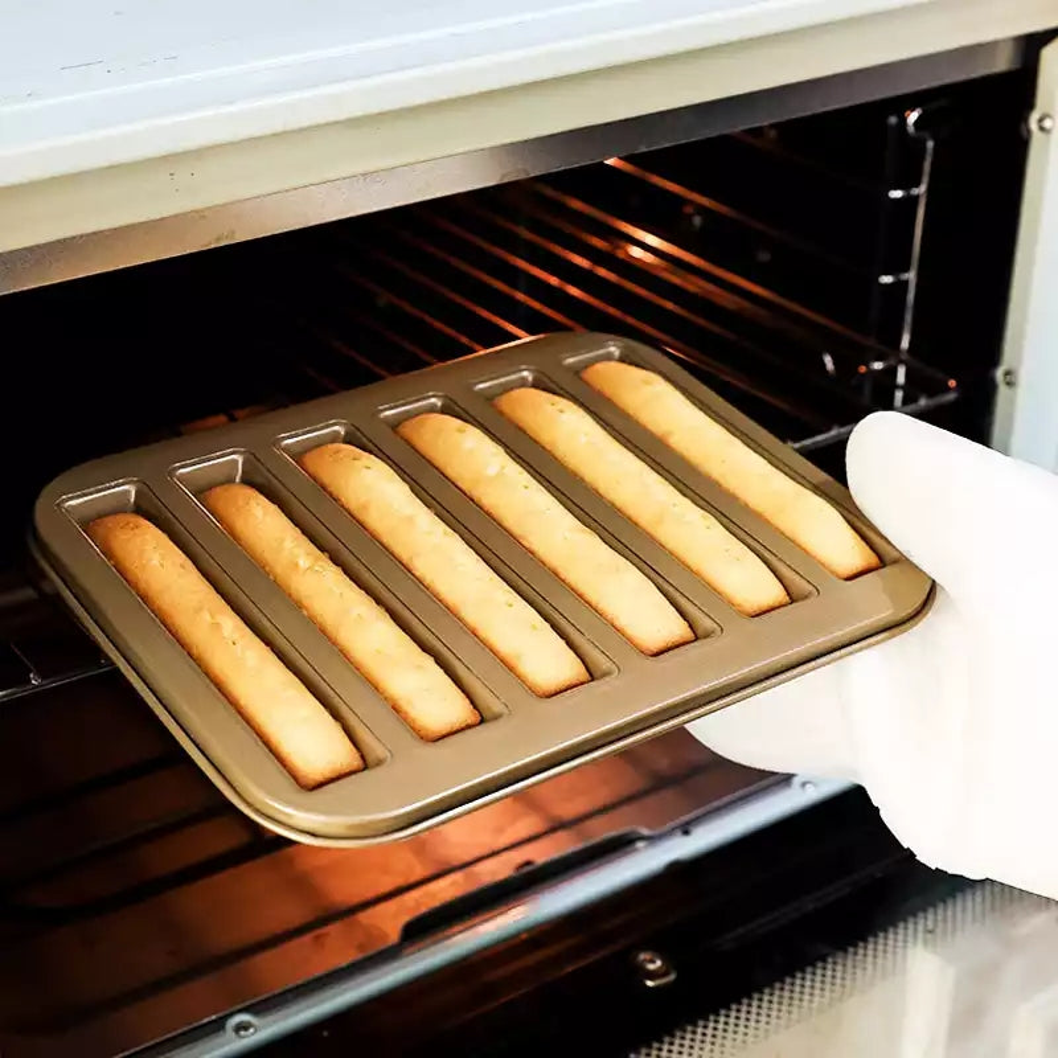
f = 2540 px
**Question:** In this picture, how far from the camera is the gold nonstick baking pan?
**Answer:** Approx. 27.6 inches

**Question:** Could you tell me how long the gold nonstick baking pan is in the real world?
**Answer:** Approx. 9.7 inches

